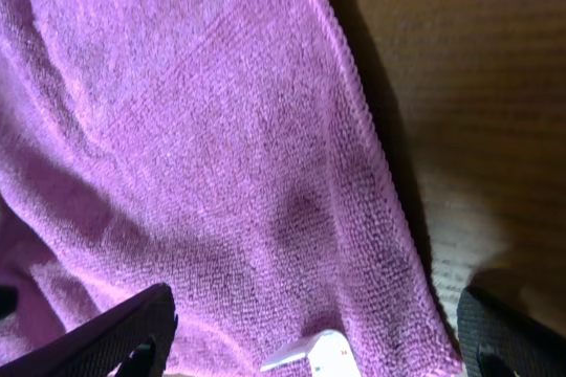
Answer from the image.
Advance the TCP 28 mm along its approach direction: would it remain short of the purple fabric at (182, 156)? yep
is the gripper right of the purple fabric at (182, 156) yep
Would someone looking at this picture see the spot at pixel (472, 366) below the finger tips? Yep.
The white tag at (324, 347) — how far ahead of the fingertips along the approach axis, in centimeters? That'd be 0.9 cm.
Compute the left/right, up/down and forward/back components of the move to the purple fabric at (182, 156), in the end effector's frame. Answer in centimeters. You'd move 5.3 cm left, 2.5 cm up and 5.9 cm forward.
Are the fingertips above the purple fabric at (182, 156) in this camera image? Nope.
